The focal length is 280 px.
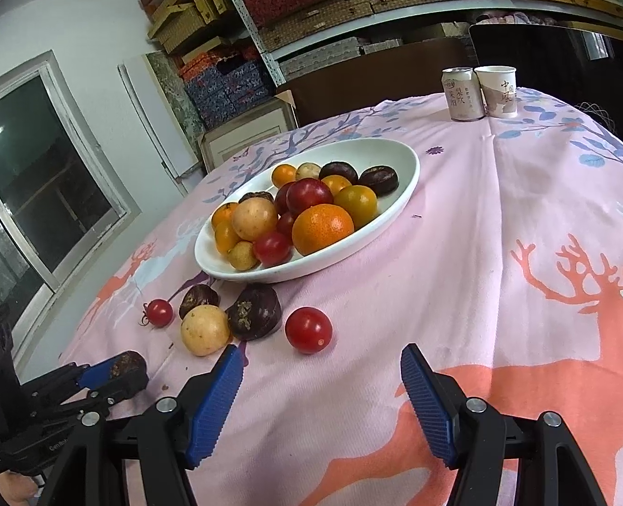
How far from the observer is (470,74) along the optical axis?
33.5 cm

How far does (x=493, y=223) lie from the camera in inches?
7.44

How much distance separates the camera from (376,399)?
0.129 metres

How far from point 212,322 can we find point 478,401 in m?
0.185

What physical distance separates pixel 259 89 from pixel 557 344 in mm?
1605

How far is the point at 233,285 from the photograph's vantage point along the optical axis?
0.889ft

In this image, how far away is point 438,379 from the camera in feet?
0.267

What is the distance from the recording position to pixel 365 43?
1036mm

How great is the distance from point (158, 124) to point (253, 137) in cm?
59.2

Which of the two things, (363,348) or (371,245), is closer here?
(363,348)

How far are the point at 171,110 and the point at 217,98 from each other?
0.284 metres

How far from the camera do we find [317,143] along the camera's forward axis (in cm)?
55.4

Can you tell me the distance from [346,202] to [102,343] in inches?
14.03

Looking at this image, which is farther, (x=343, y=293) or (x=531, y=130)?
(x=531, y=130)

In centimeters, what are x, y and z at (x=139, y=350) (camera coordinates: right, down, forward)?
(-18.8, 10.0, 25.3)

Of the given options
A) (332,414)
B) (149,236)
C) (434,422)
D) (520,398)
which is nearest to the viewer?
(434,422)

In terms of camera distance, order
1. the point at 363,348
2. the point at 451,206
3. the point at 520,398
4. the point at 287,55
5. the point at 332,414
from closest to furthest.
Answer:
the point at 520,398 → the point at 332,414 → the point at 363,348 → the point at 451,206 → the point at 287,55

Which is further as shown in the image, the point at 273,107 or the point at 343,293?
the point at 273,107

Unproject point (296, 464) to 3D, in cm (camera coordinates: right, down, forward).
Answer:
(-0.9, 10.7, 11.5)

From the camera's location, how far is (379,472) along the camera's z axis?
0.098m

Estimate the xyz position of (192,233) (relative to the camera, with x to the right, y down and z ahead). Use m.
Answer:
(-0.191, -0.034, 0.428)

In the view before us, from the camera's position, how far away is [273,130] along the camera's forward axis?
1.320 meters

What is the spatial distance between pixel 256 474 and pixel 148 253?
1.473ft
